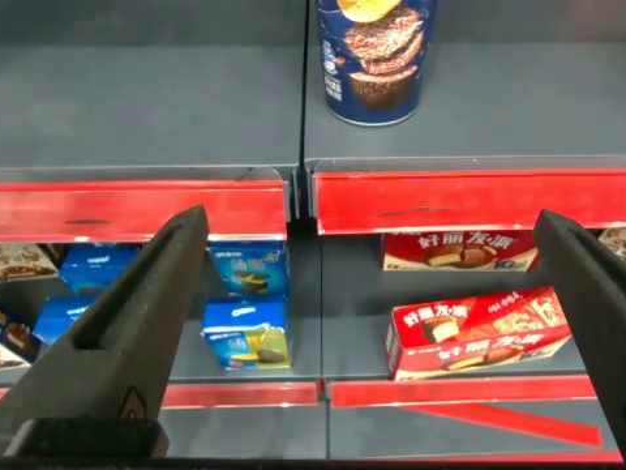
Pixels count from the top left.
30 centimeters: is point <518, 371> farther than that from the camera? yes
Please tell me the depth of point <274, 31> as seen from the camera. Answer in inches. around 13.7 inches
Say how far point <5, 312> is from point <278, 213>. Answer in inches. around 18.4 inches
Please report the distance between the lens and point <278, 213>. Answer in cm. around 26.6 centimeters
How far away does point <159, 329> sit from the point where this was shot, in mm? around 94 millimeters
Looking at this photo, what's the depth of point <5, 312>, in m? around 0.550 meters
